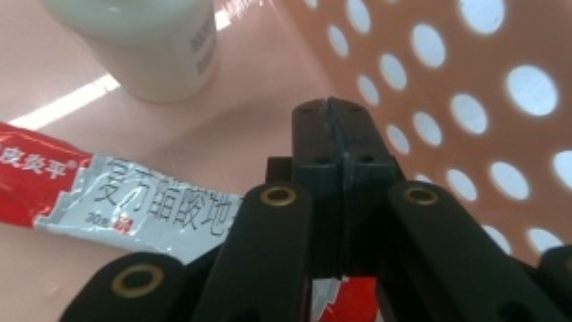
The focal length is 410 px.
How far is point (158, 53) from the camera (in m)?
0.08
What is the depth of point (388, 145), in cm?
11.1
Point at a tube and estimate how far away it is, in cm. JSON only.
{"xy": [12, 174], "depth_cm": 9.4}
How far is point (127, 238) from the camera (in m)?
0.10
